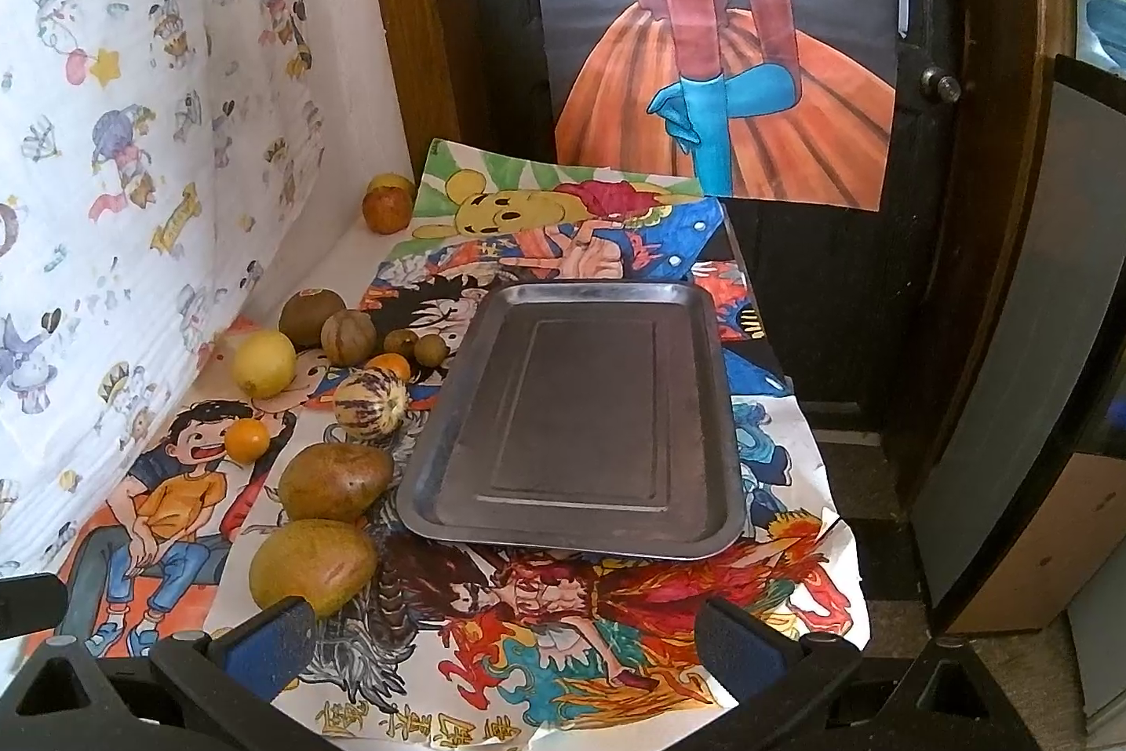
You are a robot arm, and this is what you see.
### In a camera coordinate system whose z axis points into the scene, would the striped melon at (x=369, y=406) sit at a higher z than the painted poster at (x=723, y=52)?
no

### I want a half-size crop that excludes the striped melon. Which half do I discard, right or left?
left

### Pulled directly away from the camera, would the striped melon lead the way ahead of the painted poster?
no

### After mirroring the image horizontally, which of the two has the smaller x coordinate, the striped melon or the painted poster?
the painted poster

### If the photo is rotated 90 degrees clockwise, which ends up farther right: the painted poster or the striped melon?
the painted poster

